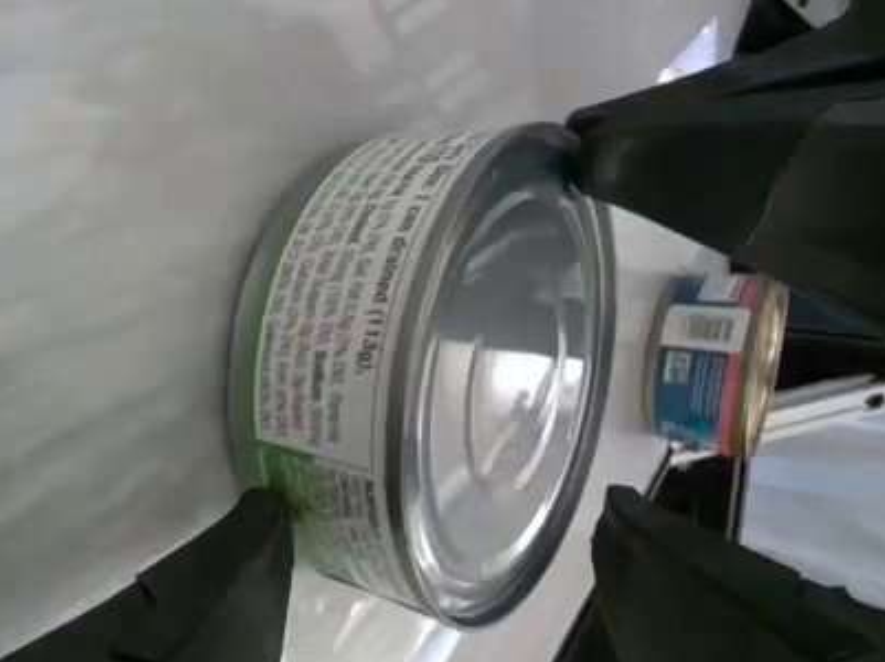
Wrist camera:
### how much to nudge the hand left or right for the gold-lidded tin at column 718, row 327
Probably 13.1 cm right.

